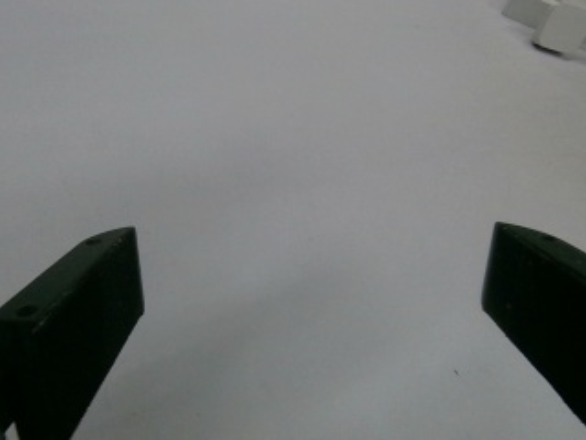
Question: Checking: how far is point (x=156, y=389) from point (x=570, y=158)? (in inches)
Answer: 11.2

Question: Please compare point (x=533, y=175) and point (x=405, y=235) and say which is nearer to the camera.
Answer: point (x=405, y=235)

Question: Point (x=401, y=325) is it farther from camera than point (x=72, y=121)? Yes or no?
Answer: no

